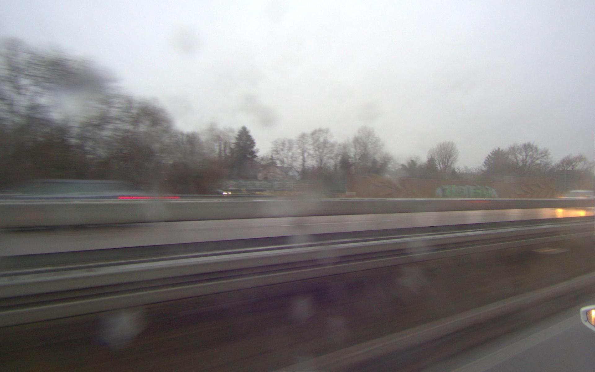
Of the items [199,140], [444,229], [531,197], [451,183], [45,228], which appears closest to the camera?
[45,228]

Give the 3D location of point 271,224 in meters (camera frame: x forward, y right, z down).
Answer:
(3.33, -0.31, 0.38)

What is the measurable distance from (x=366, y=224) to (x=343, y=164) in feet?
246

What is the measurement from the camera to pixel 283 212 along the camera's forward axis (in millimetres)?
3356

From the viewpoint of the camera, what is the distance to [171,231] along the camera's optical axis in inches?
108

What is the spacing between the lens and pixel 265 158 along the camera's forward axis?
73887 millimetres

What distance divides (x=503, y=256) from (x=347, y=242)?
165 inches

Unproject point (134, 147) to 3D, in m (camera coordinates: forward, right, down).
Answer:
(26.28, -14.28, -3.39)

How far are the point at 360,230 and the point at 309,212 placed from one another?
4.63 ft

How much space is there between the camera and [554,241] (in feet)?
23.7

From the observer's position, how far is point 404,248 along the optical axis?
13.5 feet

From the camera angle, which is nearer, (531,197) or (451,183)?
(531,197)

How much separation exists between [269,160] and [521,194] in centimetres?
6943

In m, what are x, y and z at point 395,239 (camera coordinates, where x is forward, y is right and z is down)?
(3.99, 1.25, 0.64)

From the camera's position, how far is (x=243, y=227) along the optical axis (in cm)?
316

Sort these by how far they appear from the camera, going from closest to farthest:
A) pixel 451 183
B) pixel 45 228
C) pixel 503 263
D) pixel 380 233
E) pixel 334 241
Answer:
pixel 45 228 < pixel 334 241 < pixel 380 233 < pixel 503 263 < pixel 451 183

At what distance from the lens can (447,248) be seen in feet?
14.7

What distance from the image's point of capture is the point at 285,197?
359 cm

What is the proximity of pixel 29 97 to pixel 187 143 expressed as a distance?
14508mm

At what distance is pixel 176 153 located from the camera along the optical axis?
115ft

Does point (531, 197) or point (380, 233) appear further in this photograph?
point (531, 197)

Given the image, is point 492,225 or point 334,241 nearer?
point 334,241

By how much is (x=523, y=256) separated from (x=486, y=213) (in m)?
1.38
